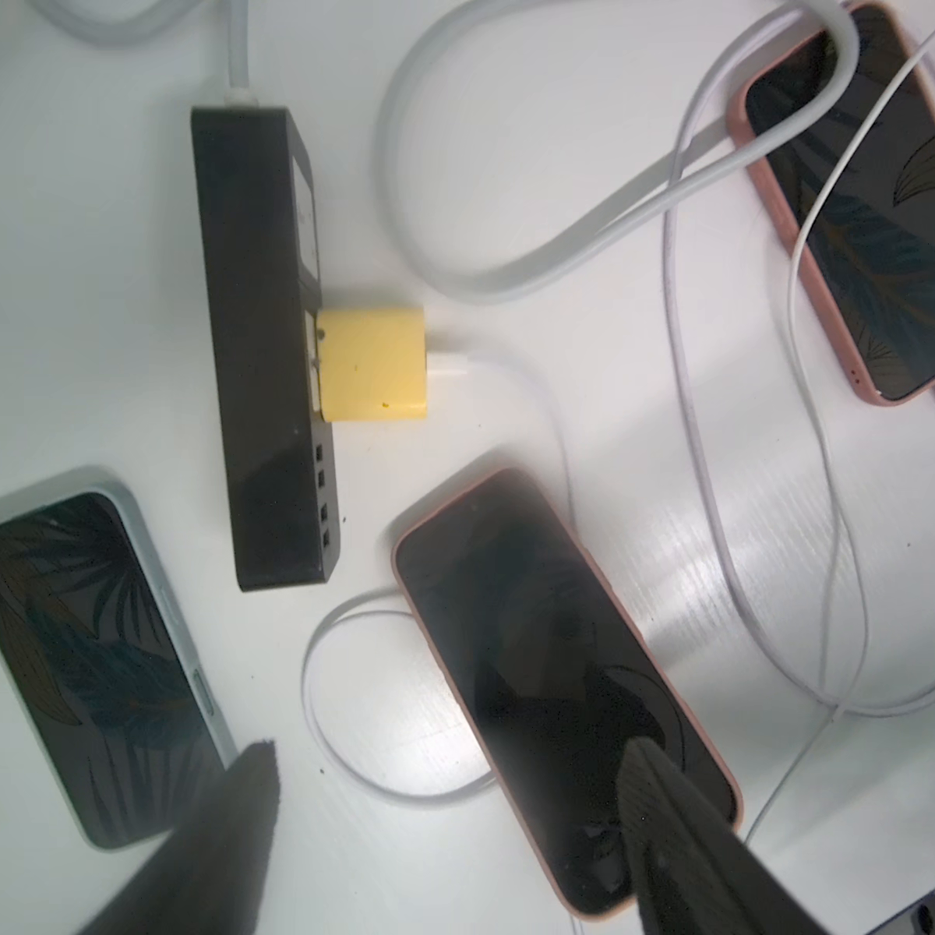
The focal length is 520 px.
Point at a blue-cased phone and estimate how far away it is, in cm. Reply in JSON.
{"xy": [87, 664], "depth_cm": 22.5}
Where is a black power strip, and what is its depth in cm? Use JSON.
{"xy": [259, 348], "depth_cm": 17.7}
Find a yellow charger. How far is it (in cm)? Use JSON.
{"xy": [372, 364], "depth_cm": 20.1}
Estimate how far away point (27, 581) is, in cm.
21.9
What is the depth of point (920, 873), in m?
0.272
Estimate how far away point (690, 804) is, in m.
0.075
